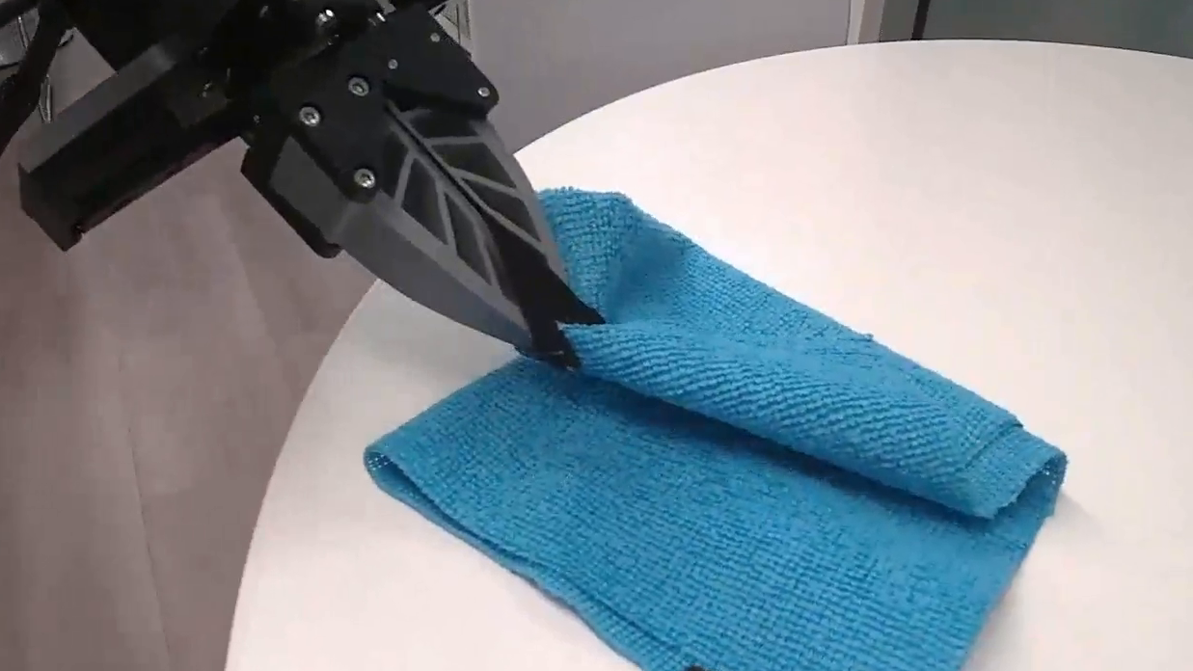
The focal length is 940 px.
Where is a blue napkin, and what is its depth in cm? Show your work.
Location: (764, 498)
Opposite edges: (506, 365), (978, 630)
Size in the image = sqrt((978 - 506)^2 + (630 - 365)^2) = 541 px
Real size ≈ 14.4 cm
Depth = focal length * real size / size in the image = 940 * 14.4 / 541 = 25.0 cm
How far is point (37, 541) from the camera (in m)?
1.22
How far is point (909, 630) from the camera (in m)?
0.20
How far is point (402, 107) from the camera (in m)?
0.23
